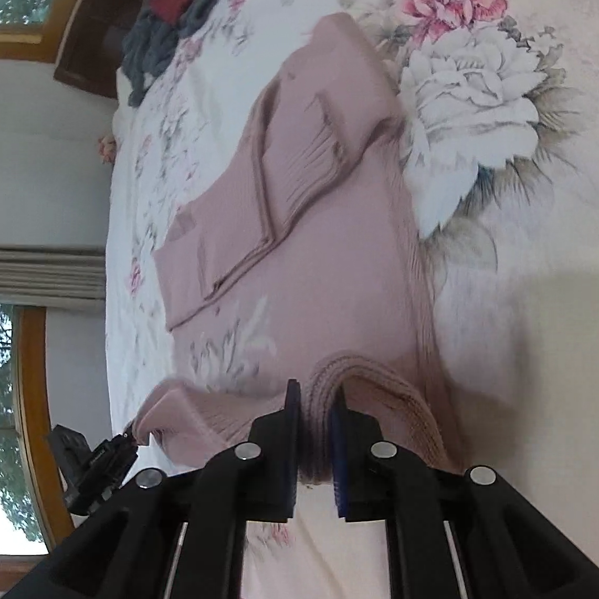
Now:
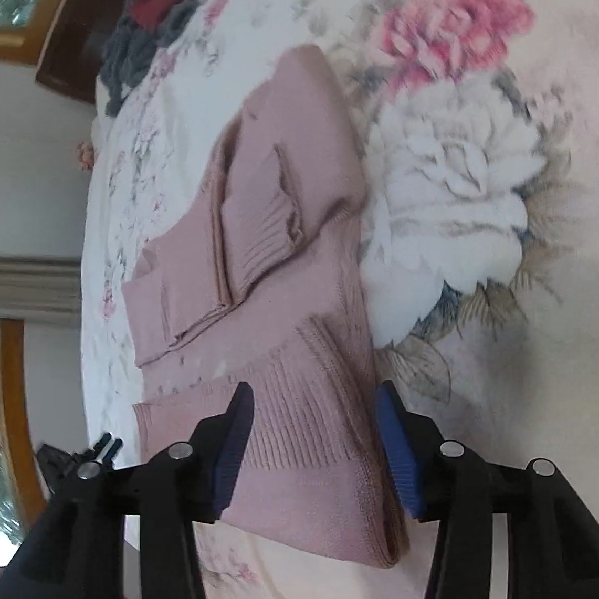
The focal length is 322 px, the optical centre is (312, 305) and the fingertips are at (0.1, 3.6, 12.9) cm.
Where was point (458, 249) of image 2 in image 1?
[486, 141]
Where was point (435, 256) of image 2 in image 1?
[469, 149]
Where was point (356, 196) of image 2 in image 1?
[395, 119]
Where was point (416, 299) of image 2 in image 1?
[456, 186]
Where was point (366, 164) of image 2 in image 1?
[401, 98]
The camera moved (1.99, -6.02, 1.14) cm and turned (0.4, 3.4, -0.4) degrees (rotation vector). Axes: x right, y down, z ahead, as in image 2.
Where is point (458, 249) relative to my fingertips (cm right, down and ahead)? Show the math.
In image 1: (486, 141)
Lens distortion: too large to triangulate
Depth: about 13.1 cm
Right of the camera: about 6.5 cm
Down from the camera: about -2.5 cm
From the fingertips = (right, down, depth) - fingertips = (6.5, -2.5, 13.1) - (0.1, 3.6, 12.9) = (6.4, -6.1, 0.2) cm
Would the fingertips close on that exact spot? no
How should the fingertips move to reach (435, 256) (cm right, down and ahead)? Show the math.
In image 1: (469, 149)
Lens distortion: too large to triangulate
Depth: about 14.0 cm
Right of the camera: about 5.7 cm
Down from the camera: about -2.2 cm
From the fingertips = (right, down, depth) - fingertips = (5.7, -2.2, 14.0) - (0.1, 3.6, 12.9) = (5.6, -5.8, 1.1) cm
Would the fingertips close on that exact spot? no
